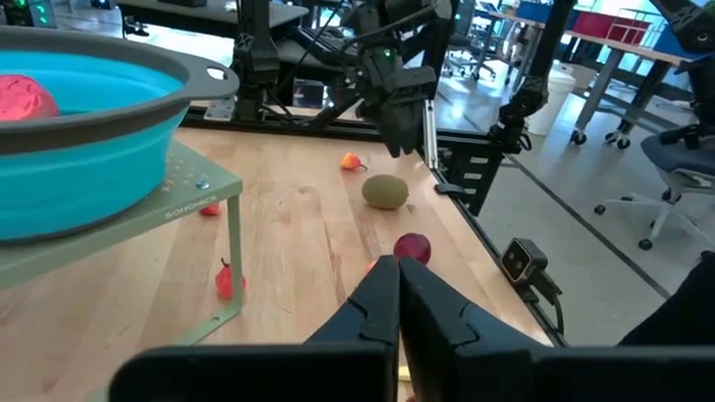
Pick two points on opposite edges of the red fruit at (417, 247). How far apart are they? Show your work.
True size: about 4.2 cm
Endpoints: (397, 242), (430, 251)
Size in the image = sqrt((430 - 397)^2 + (251 - 242)^2) = 34 px
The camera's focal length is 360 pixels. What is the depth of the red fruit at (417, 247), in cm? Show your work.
Distance from the camera = focal length * true size / size in the image = 360 * 4.2 / 34 = 44.5 cm
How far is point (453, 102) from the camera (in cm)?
431.1
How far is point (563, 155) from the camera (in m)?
3.353
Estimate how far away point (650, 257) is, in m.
2.103
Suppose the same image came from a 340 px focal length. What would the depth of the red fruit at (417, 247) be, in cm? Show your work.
Distance from the camera = focal length * true size / size in the image = 340 * 4.2 / 34 = 42.0 cm
